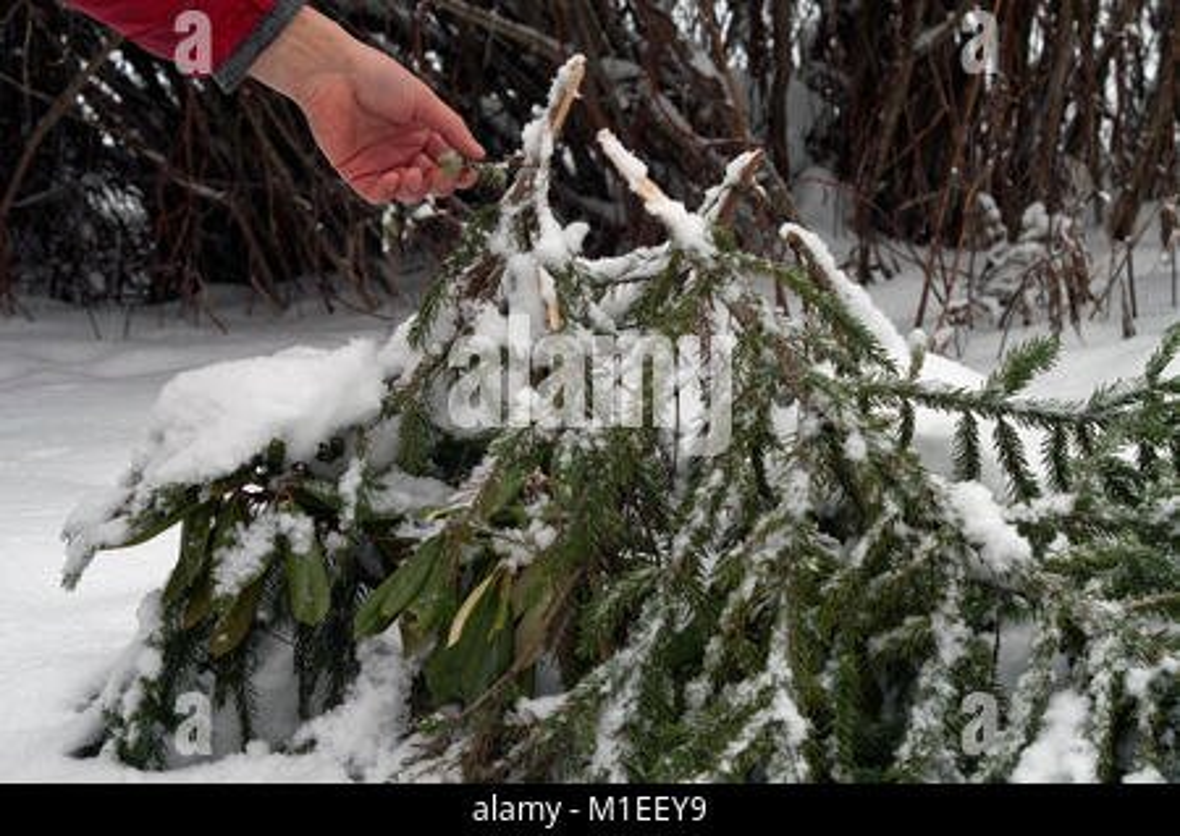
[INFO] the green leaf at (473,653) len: 0.13 meters
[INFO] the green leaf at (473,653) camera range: 1.65 meters
